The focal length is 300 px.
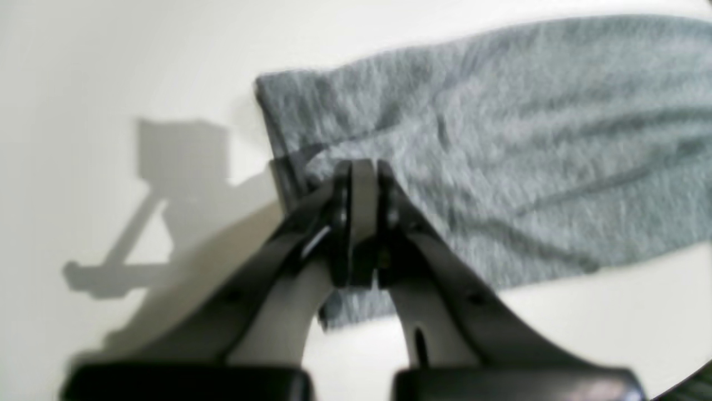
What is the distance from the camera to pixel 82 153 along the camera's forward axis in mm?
152

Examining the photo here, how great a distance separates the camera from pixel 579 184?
0.20 meters

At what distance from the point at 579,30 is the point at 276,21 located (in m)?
0.19

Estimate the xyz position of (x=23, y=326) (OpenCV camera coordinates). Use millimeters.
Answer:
(-174, 63, 151)

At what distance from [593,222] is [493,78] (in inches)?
4.44

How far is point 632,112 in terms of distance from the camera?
197 mm

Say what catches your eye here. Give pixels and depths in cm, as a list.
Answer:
- T-shirt [501, 151]: 18.4 cm

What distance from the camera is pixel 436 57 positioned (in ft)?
0.56

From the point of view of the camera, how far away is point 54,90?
0.15m

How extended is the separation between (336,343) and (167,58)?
0.18m

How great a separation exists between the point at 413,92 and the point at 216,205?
0.12m

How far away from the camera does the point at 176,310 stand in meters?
0.16

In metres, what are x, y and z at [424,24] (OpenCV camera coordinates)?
(0.036, -0.104, 0.174)

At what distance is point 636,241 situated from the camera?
0.20 m

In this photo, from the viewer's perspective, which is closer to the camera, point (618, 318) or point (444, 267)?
point (444, 267)

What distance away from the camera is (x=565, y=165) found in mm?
194

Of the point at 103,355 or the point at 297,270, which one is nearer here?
the point at 297,270

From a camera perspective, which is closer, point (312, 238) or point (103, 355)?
point (312, 238)
